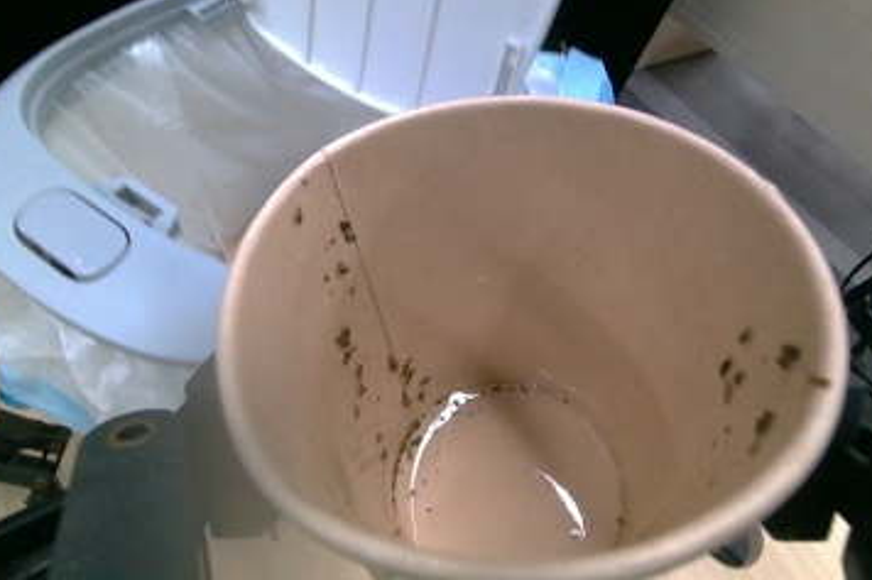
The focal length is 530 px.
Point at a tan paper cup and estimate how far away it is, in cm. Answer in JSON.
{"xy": [532, 358], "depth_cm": 16.3}
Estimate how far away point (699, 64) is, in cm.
191.9
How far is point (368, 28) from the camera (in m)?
0.240
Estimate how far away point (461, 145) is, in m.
0.100
